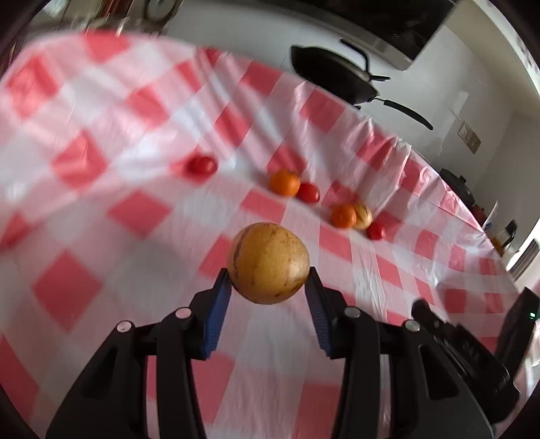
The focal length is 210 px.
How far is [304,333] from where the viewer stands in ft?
0.531

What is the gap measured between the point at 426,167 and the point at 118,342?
43.1cm

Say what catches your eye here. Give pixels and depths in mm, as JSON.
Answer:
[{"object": "tan melon", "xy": [268, 263], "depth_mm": 97}, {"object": "checked counter", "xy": [387, 266], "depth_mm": 303}, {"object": "striped yellow fruit", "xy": [363, 216], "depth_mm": 319}]

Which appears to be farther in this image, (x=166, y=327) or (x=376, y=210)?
(x=376, y=210)

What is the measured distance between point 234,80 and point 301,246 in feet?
0.998

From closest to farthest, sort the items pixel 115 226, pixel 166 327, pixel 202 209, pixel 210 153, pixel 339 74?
pixel 166 327 < pixel 115 226 < pixel 202 209 < pixel 210 153 < pixel 339 74

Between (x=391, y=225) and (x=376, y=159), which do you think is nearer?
(x=376, y=159)

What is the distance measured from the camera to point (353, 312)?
0.076 m

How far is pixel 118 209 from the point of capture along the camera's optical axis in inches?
6.71

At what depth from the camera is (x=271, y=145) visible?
326mm

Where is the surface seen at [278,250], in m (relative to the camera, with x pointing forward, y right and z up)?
(0.101, 0.004, -0.014)

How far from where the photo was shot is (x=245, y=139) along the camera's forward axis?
316 millimetres

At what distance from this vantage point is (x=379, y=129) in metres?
0.274

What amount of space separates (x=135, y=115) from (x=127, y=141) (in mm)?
32

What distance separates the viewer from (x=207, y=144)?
281 mm

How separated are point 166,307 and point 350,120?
332 millimetres

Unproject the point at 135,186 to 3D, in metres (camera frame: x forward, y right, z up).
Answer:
(0.203, -0.156, 0.042)

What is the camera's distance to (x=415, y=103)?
0.644 m
